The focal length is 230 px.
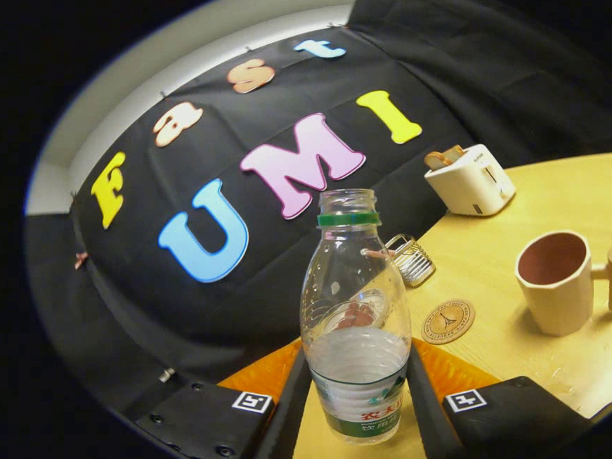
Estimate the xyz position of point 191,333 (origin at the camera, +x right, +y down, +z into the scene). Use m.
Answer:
(-0.442, 0.401, 0.678)

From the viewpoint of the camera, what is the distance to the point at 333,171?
703 millimetres

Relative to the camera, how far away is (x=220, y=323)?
0.676 m

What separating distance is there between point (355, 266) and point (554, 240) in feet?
0.675

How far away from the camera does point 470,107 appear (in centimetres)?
69.7

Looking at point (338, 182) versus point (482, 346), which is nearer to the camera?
point (482, 346)

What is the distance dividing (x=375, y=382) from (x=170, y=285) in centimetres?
80.3

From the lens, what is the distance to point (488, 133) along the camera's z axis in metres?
0.704

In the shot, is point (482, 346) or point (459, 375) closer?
point (459, 375)

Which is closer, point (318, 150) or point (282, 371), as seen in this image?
point (282, 371)

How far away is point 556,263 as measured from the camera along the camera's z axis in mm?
120

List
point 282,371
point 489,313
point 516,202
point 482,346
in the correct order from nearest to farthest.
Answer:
point 282,371 < point 482,346 < point 489,313 < point 516,202

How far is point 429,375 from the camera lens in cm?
7.6

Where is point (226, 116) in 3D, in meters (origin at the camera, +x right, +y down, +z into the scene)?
(-0.328, -0.482, 0.735)

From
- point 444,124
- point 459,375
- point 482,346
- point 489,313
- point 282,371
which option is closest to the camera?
point 459,375

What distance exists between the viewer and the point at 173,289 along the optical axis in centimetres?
68.5

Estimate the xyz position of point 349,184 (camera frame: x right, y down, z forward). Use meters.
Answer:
(0.131, -0.163, 0.701)

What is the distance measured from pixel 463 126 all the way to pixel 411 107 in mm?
292

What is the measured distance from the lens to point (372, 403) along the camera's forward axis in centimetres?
8.9

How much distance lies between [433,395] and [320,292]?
0.248ft

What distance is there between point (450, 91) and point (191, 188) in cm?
115.7

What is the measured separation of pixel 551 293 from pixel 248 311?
0.733m

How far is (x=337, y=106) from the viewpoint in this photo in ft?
2.420
